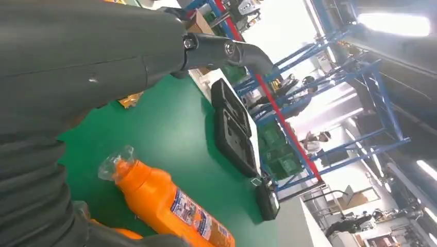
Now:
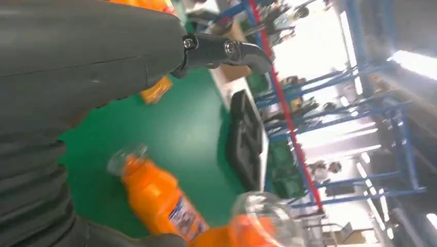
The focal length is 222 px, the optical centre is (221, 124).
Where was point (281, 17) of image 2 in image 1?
[244, 2]
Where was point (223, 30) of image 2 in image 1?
[189, 23]
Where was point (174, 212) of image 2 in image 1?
[175, 204]
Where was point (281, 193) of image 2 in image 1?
[279, 173]
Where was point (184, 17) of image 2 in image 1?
hidden
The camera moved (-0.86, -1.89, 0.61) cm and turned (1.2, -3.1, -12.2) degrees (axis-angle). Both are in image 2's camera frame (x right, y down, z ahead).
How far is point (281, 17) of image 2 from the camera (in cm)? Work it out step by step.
In image 1: (244, 2)
Lens distortion: small
Without the rotation = (244, 2) rotated by (-1.2, 3.1, 12.2) degrees = (281, 16)
Parallax in y = 16 - 17 = -1 px, too small to triangulate
Depth by eye ≈ 325.5 cm
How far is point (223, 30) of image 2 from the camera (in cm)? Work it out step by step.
In image 1: (189, 23)
Lens distortion: small
Without the rotation = (189, 23) rotated by (-1.2, 3.1, 12.2) degrees = (223, 26)
Parallax in y = 26 - 30 = -4 px, too small to triangulate
Depth by eye ≈ 90.5 cm
